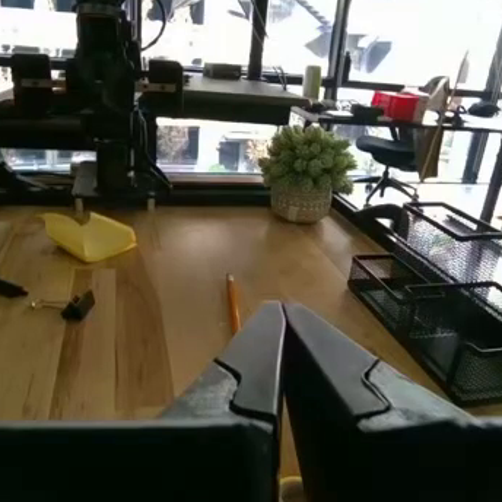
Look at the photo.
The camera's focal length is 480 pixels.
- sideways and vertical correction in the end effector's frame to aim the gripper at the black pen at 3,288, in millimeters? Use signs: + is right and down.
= [-248, 154]
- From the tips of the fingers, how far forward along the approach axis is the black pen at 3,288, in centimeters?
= 32.5
